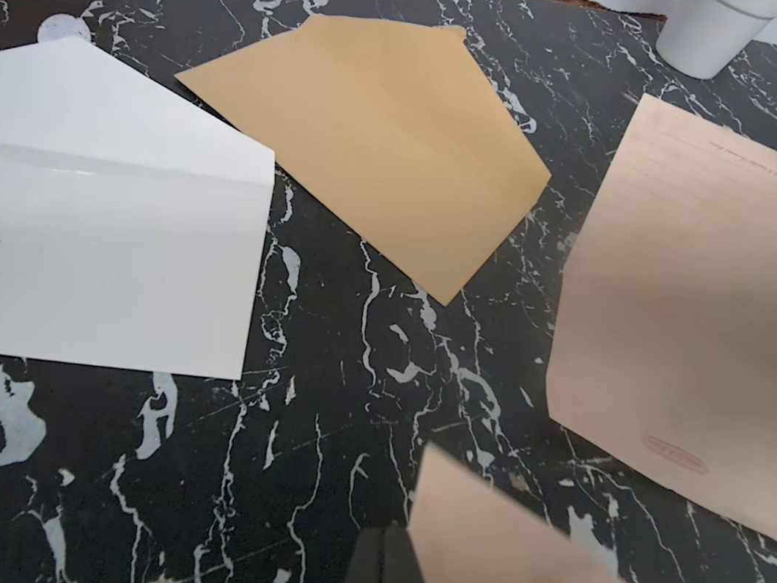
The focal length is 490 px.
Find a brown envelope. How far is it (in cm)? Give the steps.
Position in the image: (369, 100)
Opposite edges: (293, 30), (516, 222)
Apparent span = √((516 − 293)² + (222 − 30)²) = 294 px
True span ≈ 21.2 cm
Depth = focal length × true span / apparent span = 490 × 21.2 / 294 = 35.3 cm
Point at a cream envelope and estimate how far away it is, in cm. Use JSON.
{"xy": [8, 202], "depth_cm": 23.1}
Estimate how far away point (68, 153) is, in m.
0.251
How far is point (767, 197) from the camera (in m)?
0.277
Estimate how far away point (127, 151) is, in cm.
25.8
